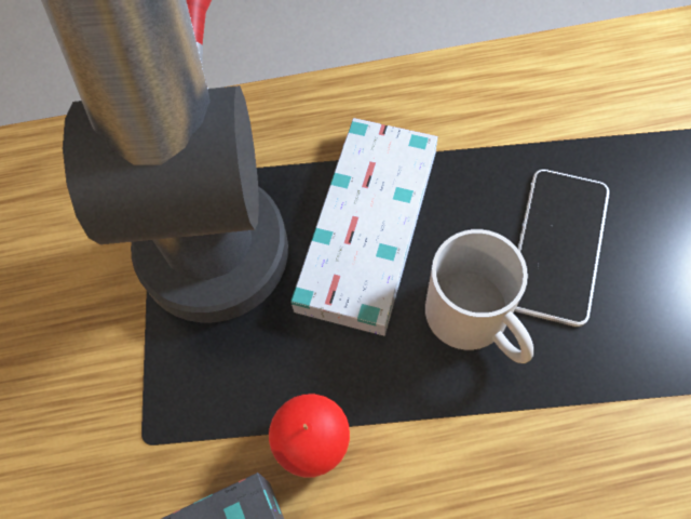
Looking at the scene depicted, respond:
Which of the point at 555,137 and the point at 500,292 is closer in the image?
the point at 500,292

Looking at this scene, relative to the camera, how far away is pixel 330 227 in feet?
2.150

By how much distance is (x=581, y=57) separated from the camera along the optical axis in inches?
29.92

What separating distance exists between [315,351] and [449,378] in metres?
0.122

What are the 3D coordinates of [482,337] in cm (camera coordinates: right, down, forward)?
(11.7, 6.7, 60.3)

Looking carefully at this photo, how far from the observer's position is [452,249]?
0.599 m

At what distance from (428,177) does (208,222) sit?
267mm

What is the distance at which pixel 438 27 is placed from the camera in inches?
61.17

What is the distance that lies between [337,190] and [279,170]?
0.079m

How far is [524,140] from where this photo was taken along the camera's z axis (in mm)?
721

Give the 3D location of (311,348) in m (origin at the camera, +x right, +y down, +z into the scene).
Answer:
(-0.031, 0.081, 0.640)

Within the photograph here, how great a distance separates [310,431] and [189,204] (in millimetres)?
198

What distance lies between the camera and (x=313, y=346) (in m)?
0.640

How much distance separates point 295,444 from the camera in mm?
548

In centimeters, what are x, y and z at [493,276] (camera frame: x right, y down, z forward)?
(13.5, 1.5, 64.1)

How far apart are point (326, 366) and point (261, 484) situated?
5.30 inches

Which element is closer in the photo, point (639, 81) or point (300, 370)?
point (300, 370)

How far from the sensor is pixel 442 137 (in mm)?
726

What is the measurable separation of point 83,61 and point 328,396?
0.339 meters

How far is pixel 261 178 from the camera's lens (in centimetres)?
71.4
